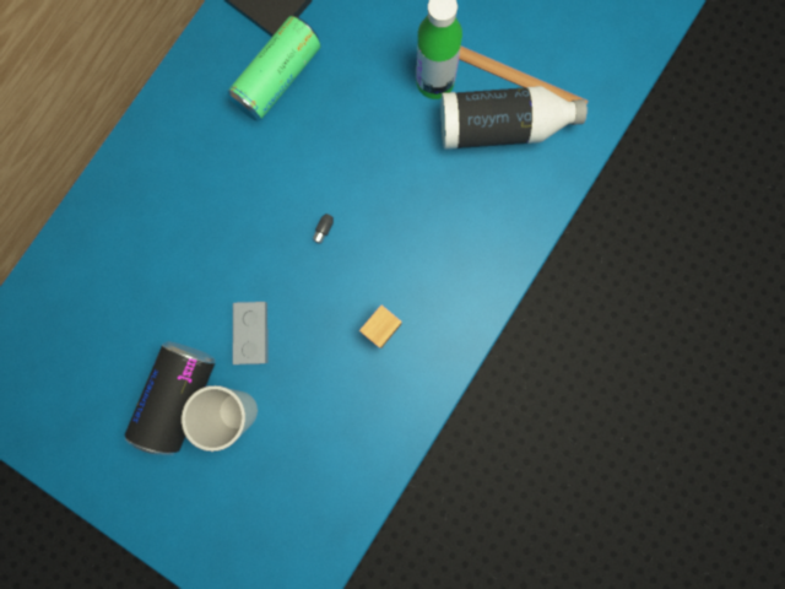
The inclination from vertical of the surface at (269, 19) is 90 deg.
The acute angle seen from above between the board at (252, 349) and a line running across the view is 88 deg.
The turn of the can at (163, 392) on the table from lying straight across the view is 69 deg.
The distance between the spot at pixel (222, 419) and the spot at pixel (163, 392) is 9 centimeters.
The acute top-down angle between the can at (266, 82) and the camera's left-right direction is 52 deg.
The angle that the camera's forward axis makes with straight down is 7 deg.
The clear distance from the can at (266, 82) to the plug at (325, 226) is 15 centimeters.
